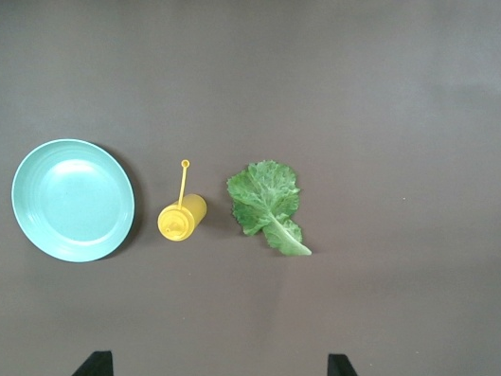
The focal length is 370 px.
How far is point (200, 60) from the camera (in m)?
0.567
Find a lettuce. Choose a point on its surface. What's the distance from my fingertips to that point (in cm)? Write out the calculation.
Where the fingertips would meet: at (223, 362), depth: about 16.4 cm
Lettuce: at (266, 205), depth: about 59.0 cm
Ahead = object depth - fingertip depth = 59.0 - 16.4 = 42.6 cm
Right of the fingertips: about 4.1 cm
Down from the fingertips: about -9.8 cm
Distance = sqrt(ahead^2 + right^2 + down^2) = sqrt(42.6^2 + 4.1^2 + (-9.8)^2) = 43.9 cm
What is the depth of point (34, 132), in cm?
59.0
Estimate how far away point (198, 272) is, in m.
0.634
